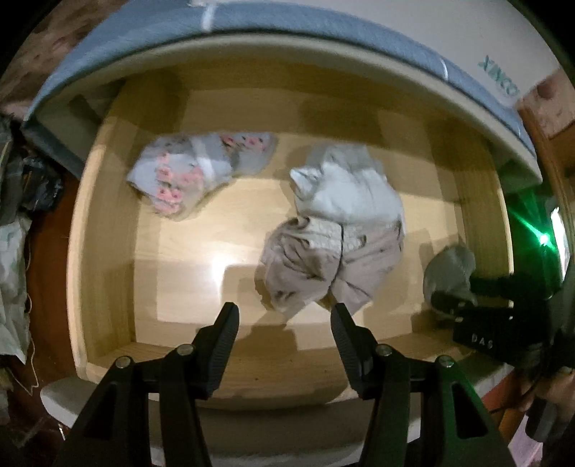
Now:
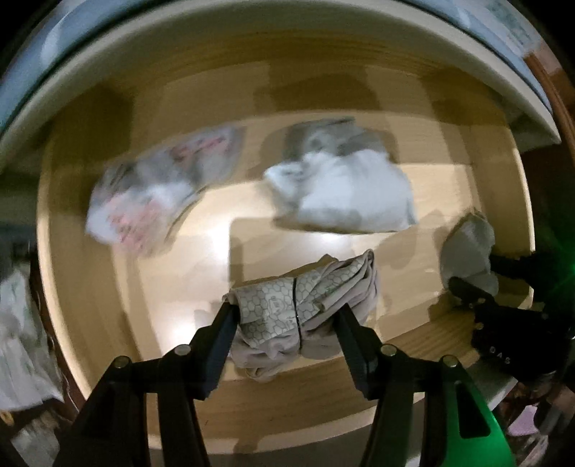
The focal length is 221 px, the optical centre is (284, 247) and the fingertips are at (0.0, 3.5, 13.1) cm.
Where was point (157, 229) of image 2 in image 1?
[193, 193]
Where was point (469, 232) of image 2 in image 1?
[453, 255]
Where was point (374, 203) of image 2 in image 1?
[372, 210]
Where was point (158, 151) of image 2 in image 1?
[210, 134]
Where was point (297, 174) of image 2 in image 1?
[314, 177]
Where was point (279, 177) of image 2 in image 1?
[299, 177]
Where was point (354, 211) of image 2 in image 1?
[355, 212]
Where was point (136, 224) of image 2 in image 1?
[177, 183]
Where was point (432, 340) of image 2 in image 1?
[418, 344]
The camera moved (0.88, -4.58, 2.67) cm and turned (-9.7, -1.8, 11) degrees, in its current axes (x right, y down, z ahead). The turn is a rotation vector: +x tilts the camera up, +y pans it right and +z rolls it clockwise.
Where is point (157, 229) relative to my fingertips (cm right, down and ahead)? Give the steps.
Same point in image 1: (193, 193)
Lens distortion: noticeable, but triangulation still works here
Without the rotation = (193, 193) rotated by (9.7, 1.8, -11) degrees = (184, 171)
Disparity in y = 171 - 229 = -58 px
Pixels from centre = 171 - 247 = -76 px
Depth = (focal length * move down - pixels from centre * move ahead) / disparity = (221 * (-4.58) - (-76) * 2.67) / (-58) = (-1012.18 - (-202.92)) / (-58) = -809.26 / (-58) = 14.0 cm
Right of the camera ≈ -9.2 cm
Down from the camera ≈ -1.3 cm
Offset = (right, down, depth) - fingertips = (-9.2, -1.3, 14.0) - (0.0, 3.5, 13.1) = (-9.2, -4.8, 0.9) cm
If I closed now, would that point be between the fingertips? no
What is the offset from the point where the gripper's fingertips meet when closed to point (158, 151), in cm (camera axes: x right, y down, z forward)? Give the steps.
Same point in image 1: (210, 134)
Lens distortion: noticeable, but triangulation still works here
Without the rotation = (210, 134) rotated by (9.7, 1.8, -11) degrees = (185, 102)
Disparity in y = 102 - 151 = -49 px
Pixels from centre = 102 - 247 = -145 px
Depth = (focal length * move down - pixels from centre * move ahead) / disparity = (221 * (-4.58) - (-145) * 2.67) / (-49) = (-1012.18 - (-387.15)) / (-49) = -625.03 / (-49) = 12.8 cm
Right of the camera ≈ -8.9 cm
Down from the camera ≈ -6.8 cm
Offset = (right, down, depth) - fingertips = (-8.9, -6.8, 12.8) - (0.0, 3.5, 13.1) = (-8.9, -10.3, -0.3) cm
If I closed now, would that point be between the fingertips? no
